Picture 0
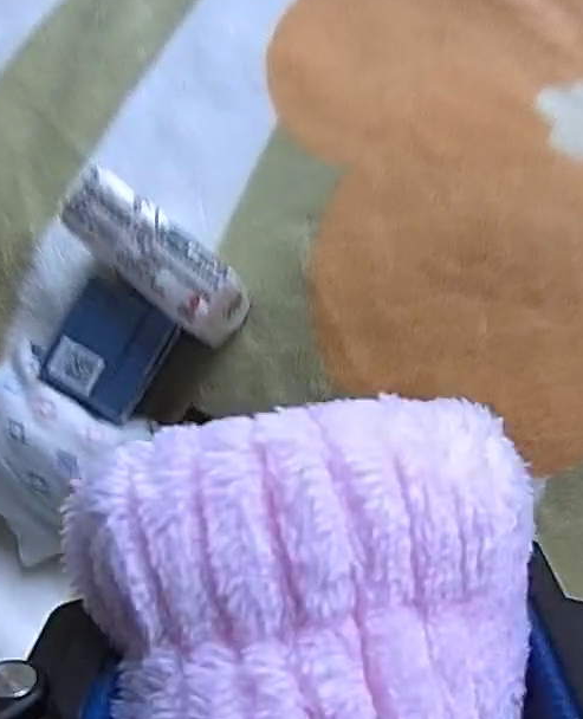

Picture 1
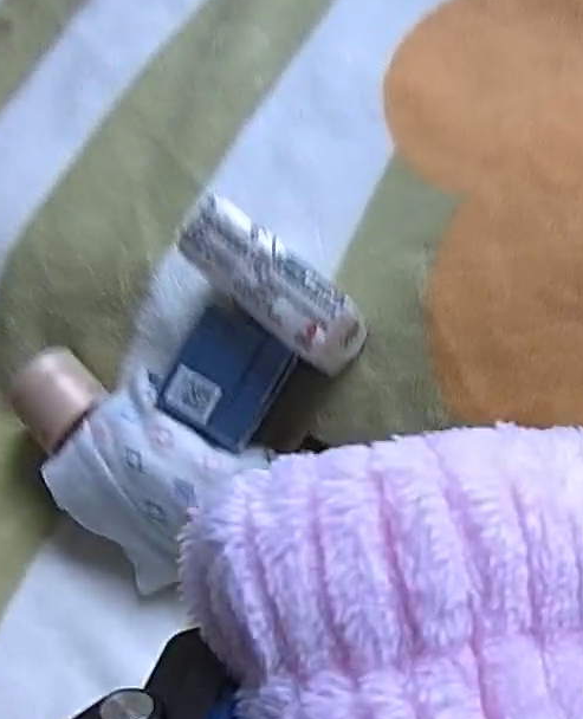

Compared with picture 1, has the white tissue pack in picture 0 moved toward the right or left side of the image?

left

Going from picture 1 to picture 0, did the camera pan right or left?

right

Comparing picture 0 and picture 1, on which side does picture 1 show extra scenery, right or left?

left

